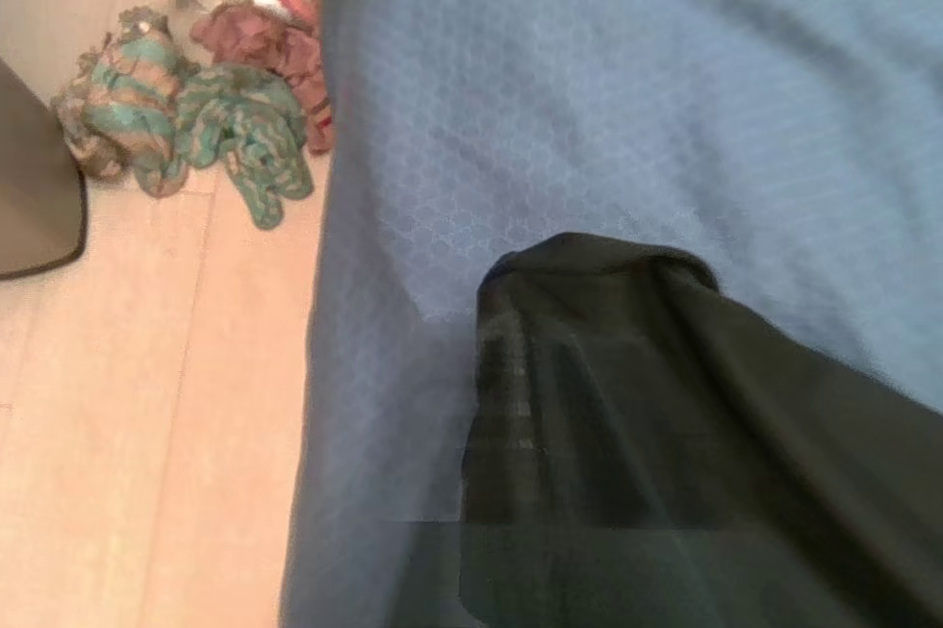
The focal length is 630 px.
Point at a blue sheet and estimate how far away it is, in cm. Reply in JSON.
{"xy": [831, 142], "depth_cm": 22.9}
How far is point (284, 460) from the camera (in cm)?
81.8
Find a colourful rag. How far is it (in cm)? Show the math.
Pixel: (242, 116)
Edges: (189, 78), (311, 191)
Apparent span = √((311 − 189)² + (191 − 78)²) = 166 px
Real span ≈ 23.6 cm
Depth = focal length × real span / apparent span = 630 × 23.6 / 166 = 89.6 cm
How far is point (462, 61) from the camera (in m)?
0.235
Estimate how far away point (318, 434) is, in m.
0.242
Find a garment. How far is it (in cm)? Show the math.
Pixel: (113, 107)
Edges: (58, 95), (173, 104)
Apparent span = √((173 − 58)² + (104 − 95)²) = 115 px
Real span ≈ 16.7 cm
Depth = focal length × real span / apparent span = 630 × 16.7 / 115 = 91.5 cm
